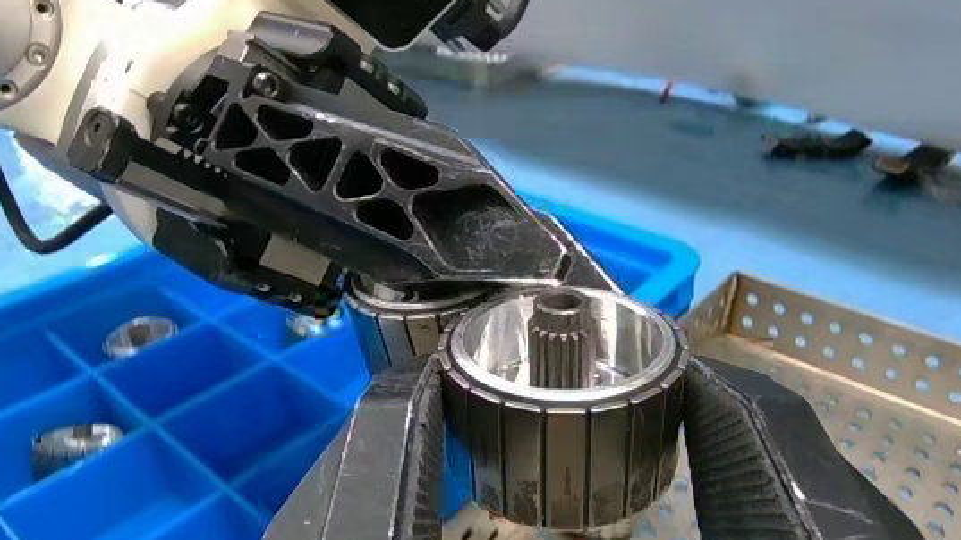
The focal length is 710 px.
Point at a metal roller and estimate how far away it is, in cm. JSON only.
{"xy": [571, 451], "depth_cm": 8.7}
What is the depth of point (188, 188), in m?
0.130
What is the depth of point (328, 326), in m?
0.329
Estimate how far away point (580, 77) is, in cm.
86.7
